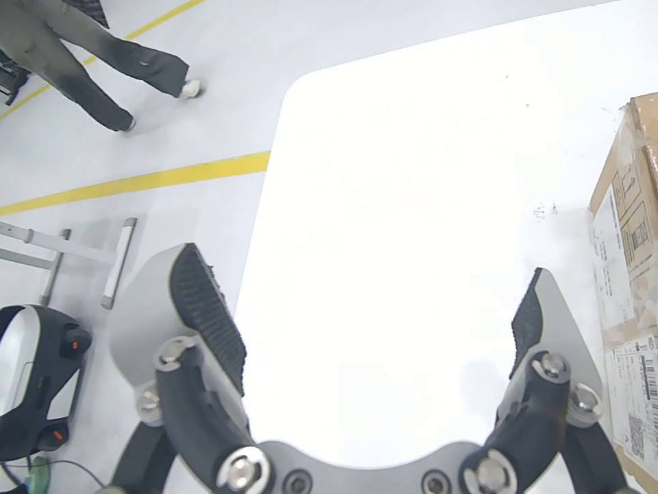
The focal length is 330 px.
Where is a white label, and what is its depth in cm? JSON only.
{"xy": [643, 418], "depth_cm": 19.7}
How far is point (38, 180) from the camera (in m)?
2.390
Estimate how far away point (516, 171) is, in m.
0.376
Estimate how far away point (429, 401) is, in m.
0.345
